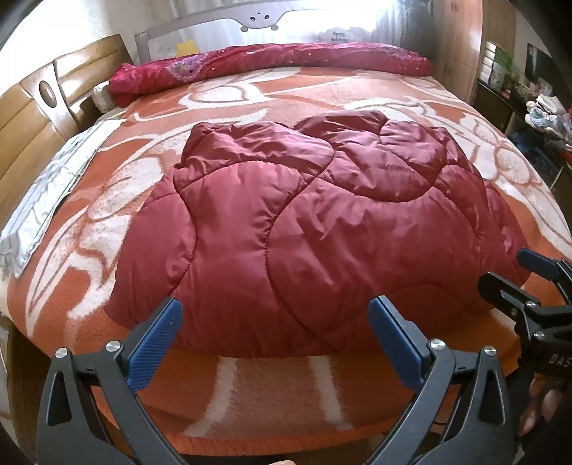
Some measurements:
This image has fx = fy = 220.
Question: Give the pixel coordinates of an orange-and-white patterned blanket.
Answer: 271,386

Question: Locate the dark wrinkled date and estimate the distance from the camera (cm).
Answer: Dark wrinkled date not found

